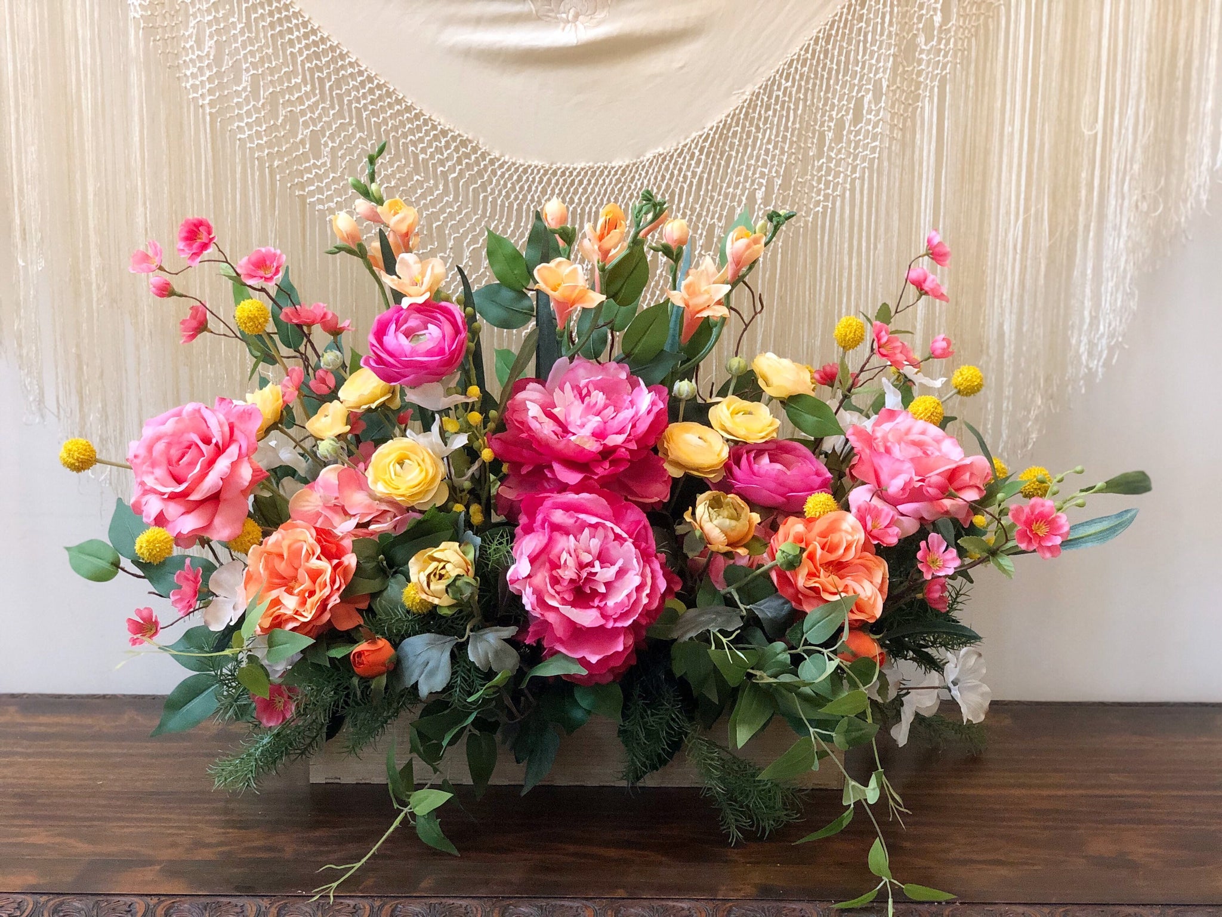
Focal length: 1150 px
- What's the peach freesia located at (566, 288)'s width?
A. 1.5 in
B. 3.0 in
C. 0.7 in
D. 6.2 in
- A
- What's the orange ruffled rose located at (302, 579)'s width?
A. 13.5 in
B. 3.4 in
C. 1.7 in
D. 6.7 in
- B
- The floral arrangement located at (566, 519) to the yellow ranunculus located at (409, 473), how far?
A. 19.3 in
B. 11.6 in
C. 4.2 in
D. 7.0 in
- C
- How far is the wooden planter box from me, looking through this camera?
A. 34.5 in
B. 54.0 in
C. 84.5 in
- A
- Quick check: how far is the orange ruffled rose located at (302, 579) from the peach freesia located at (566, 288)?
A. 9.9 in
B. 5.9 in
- A
